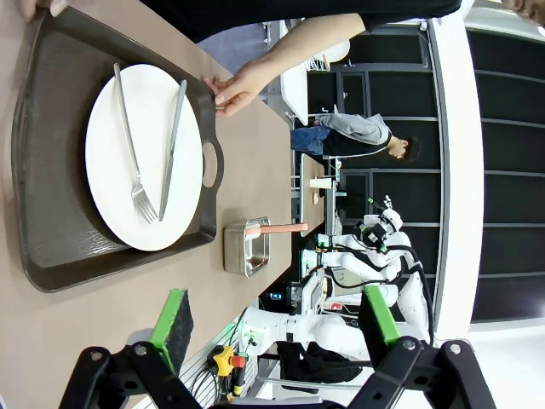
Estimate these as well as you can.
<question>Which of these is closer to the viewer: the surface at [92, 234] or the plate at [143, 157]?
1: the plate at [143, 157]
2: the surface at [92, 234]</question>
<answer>2: the surface at [92, 234]</answer>
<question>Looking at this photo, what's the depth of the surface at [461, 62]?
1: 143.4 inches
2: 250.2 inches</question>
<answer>1: 143.4 inches</answer>
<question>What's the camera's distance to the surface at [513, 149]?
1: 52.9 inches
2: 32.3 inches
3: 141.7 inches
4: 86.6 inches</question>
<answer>3: 141.7 inches</answer>
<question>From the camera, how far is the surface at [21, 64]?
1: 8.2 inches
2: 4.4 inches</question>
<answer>1: 8.2 inches</answer>
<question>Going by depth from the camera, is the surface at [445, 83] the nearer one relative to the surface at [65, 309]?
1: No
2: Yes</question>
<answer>1: No</answer>
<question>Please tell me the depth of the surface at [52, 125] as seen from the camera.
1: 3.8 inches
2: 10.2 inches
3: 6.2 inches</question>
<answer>2: 10.2 inches</answer>
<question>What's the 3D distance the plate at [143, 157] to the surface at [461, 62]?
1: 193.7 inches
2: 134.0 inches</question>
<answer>1: 193.7 inches</answer>
